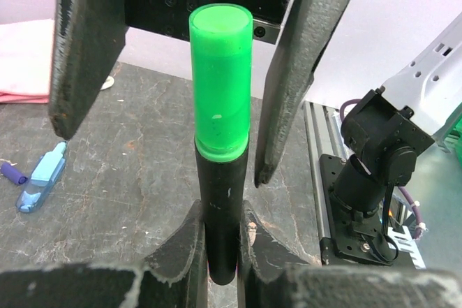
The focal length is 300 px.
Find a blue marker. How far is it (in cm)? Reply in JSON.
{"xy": [49, 167], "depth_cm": 33.9}
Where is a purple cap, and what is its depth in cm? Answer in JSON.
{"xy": [8, 170], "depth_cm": 32.7}
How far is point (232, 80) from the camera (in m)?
0.070
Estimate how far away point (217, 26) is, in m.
0.065
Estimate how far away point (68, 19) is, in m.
0.093
